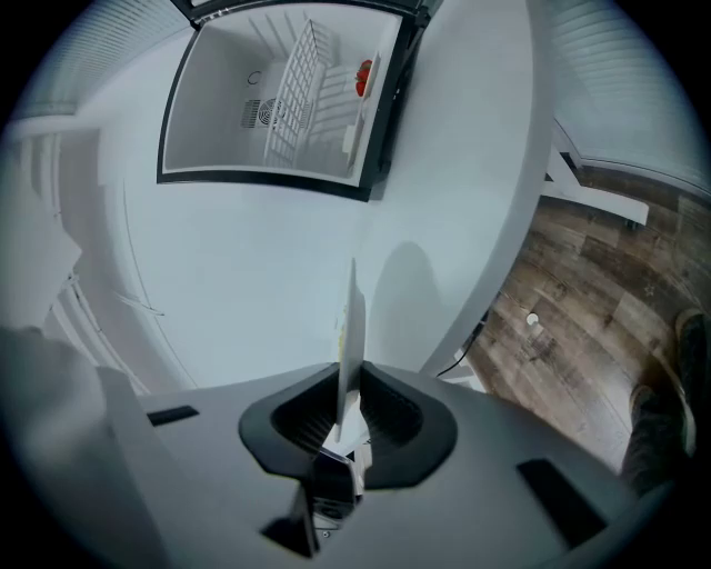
- From where the camera sits, does the spot at pixel (326, 172) lie nearer than the spot at pixel (364, 390)? Reply YES or NO.
- NO.
- Where along the depth axis is the spot at pixel (286, 331), counting from the camera?
- 878 mm.
- Please report the distance between the lens and the spot at pixel (331, 331).
- 884 mm.
- What's the length of the vector from the spot at pixel (393, 205) to the spot at pixel (326, 172)?
- 124 mm.
- depth check: the spot at pixel (283, 178) beyond the spot at pixel (227, 231)? Reply YES or NO.
- NO.
- Give the 3D distance separating the spot at pixel (364, 390) and the spot at pixel (227, 231).
- 792 mm.
